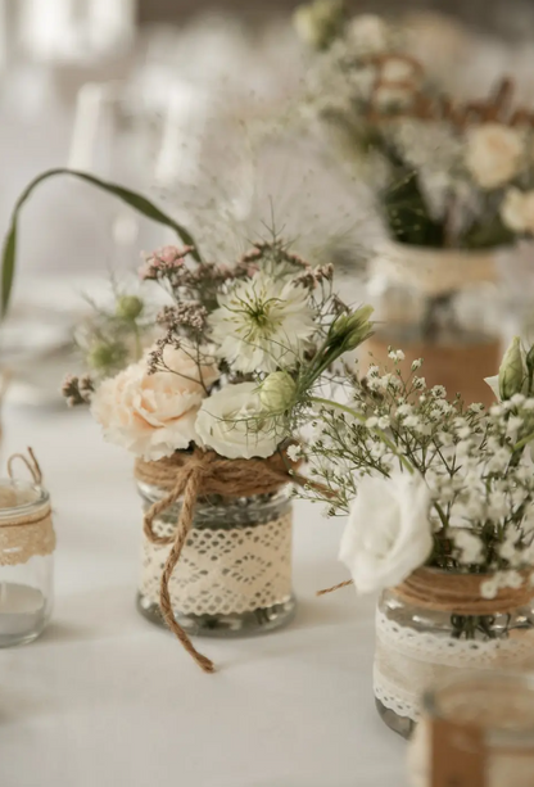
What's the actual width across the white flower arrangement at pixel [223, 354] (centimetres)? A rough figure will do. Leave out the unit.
12
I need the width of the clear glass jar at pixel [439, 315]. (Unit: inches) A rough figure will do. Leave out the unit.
4
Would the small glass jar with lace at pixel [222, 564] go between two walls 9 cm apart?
Yes.
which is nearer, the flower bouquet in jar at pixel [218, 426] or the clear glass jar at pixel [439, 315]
flower bouquet in jar
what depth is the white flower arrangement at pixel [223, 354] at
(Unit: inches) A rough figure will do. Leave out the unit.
29
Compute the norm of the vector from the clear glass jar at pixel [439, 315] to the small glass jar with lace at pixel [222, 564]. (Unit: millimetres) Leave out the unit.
473
